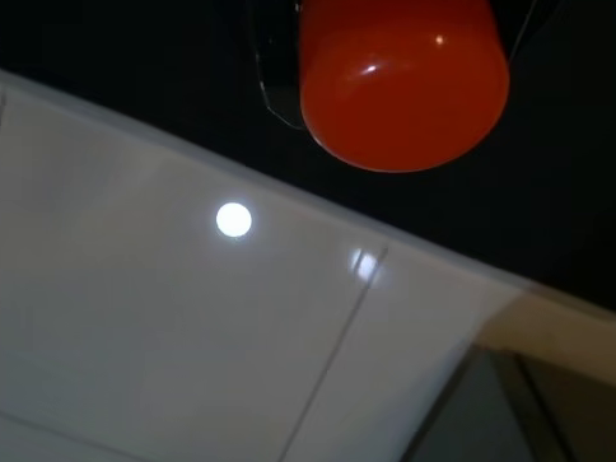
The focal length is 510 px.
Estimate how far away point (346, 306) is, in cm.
70.9
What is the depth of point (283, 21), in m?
0.07
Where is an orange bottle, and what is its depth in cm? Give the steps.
Pixel: (397, 41)
Endpoints: (299, 37), (498, 37)
Span in pixels = 498 − 299 = 199 px
Real span ≈ 2.6 cm
Distance from the camera = focal length × real span ÷ span in pixels = 510 × 2.6 ÷ 199 = 6.7 cm
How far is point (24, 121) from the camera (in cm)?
59.0
